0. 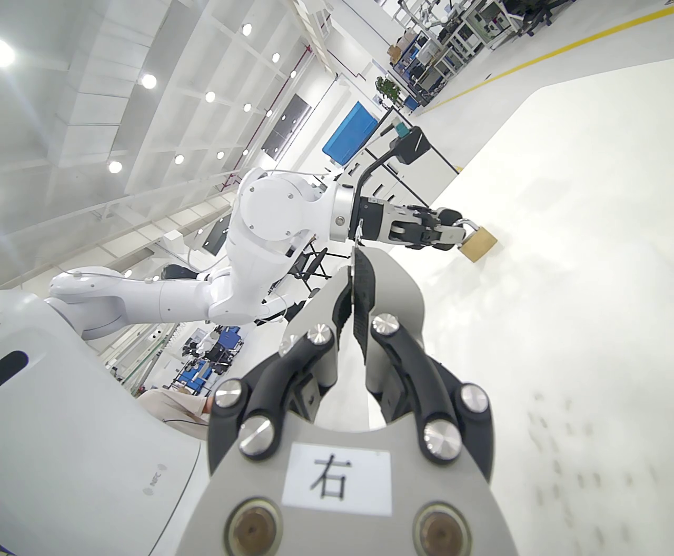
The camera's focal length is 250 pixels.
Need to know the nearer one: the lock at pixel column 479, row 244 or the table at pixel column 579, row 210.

table

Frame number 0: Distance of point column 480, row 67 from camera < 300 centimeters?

nope

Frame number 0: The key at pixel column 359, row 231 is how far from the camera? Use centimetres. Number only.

32

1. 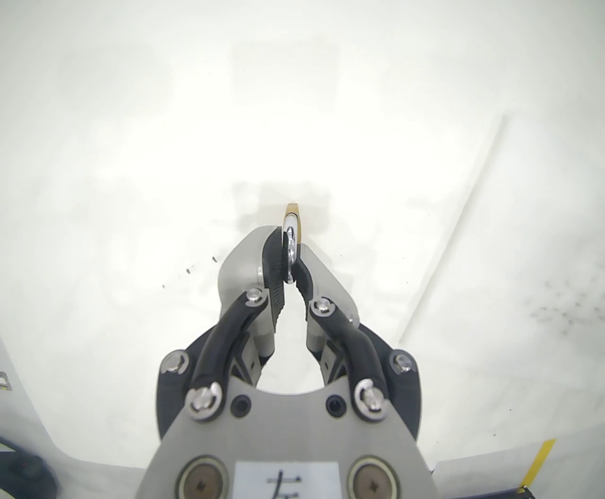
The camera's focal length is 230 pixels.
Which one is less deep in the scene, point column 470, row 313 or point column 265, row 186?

point column 265, row 186

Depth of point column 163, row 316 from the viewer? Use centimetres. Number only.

19

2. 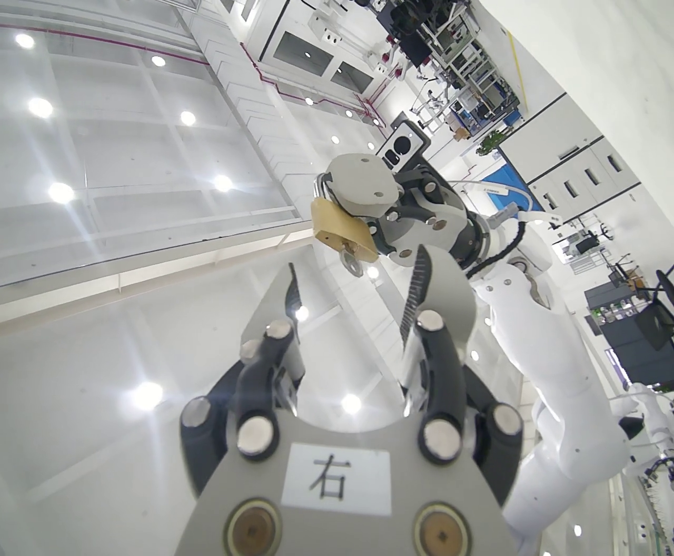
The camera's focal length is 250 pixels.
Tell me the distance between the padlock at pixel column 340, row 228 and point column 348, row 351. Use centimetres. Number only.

404

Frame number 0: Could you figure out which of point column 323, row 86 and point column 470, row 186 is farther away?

point column 323, row 86

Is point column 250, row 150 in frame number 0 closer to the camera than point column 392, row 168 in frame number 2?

nope

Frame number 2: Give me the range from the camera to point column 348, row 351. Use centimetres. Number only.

394

